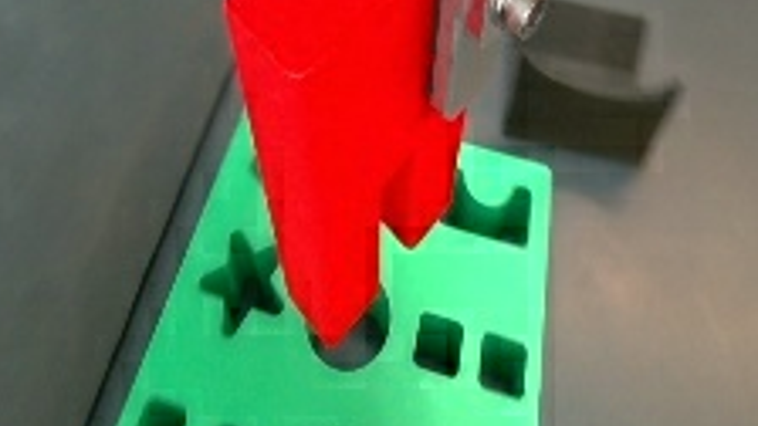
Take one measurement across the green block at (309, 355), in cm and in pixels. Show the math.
True size ≈ 23.0 cm
Edges: (153, 341), (541, 376)
Apparent size = √((541 - 153)² + (376 - 341)²) = 390 px
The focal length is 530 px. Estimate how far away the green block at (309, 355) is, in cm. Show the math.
Distance from the camera = focal length × true size / apparent size = 530 × 23.0 / 390 = 31.3 cm
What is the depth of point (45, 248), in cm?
31.8
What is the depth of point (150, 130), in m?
0.400
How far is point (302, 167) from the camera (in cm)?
12.3
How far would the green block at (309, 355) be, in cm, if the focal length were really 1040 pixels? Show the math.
Distance from the camera = focal length × true size / apparent size = 1040 × 23.0 / 390 = 61.3 cm
